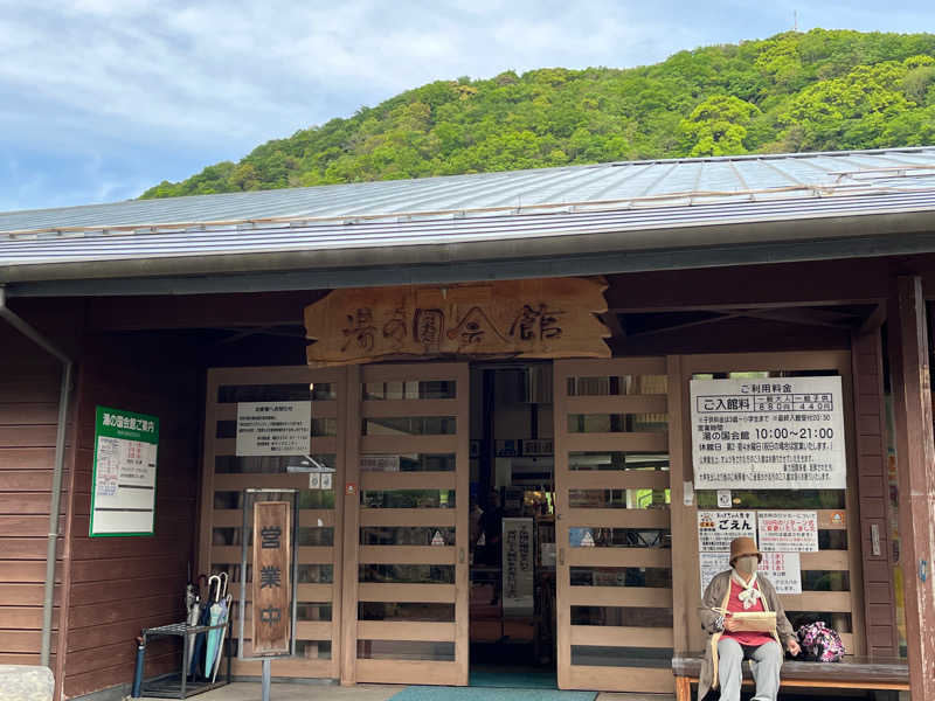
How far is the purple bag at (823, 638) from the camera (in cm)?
599.6
